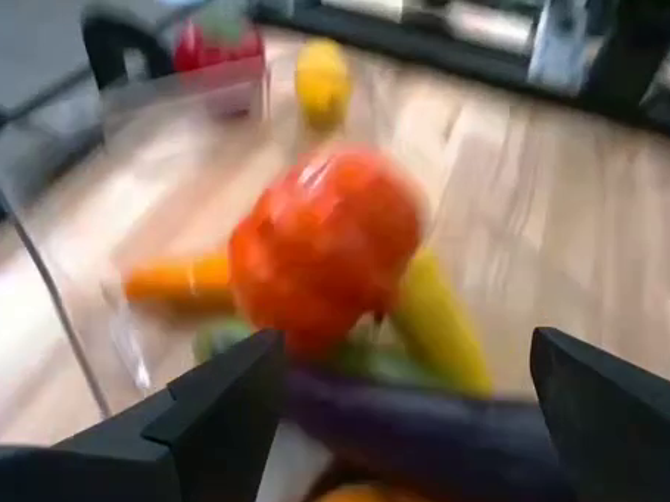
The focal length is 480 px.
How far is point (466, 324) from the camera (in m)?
0.235
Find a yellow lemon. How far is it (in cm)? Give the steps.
Pixel: (324, 75)
Opposite edges: (296, 83), (351, 83)
Apparent span = 351 - 296 = 55 px
True span ≈ 4.3 cm
Distance = focal length × true span / apparent span = 480 × 4.3 / 55 = 37.5 cm
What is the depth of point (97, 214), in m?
0.303
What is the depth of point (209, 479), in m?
0.068
